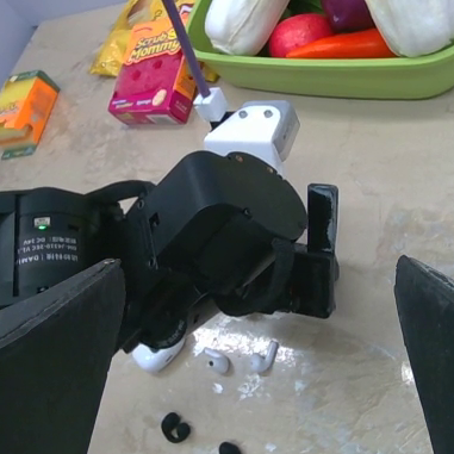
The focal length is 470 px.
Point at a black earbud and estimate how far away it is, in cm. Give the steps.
Pixel: (172, 422)
Edge pixels: (164, 418), (185, 439)
Apparent span = sqrt((185 - 164)**2 + (439 - 418)**2) = 30 px
Actual span ~ 2.6 cm
Depth = focal length * actual span / apparent span = 470 * 2.6 / 30 = 40.7 cm
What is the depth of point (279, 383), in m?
0.405
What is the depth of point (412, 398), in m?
0.361
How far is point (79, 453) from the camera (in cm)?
11.3
